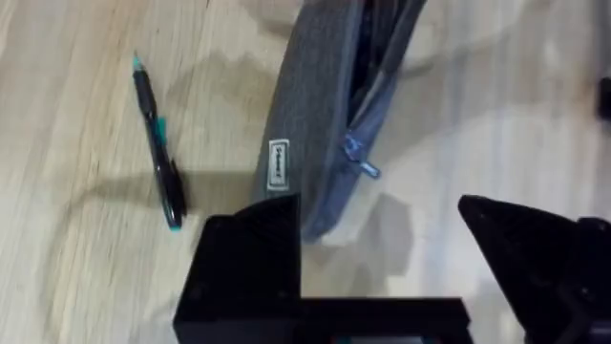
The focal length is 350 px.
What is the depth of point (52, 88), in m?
0.266
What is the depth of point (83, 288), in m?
0.261
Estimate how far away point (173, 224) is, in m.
0.268
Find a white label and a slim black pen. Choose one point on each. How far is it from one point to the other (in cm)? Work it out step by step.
White label: pixel (279, 144), depth: about 25.3 cm
Slim black pen: pixel (166, 172), depth: about 27.2 cm
Offset across the image: about 9.2 cm
Depth offset = 27.2 - 25.3 = 1.9 cm
Total distance = sqrt(offset across the image^2 + depth offset^2) = sqrt(9.2^2 + 1.9^2) = 9.4 cm
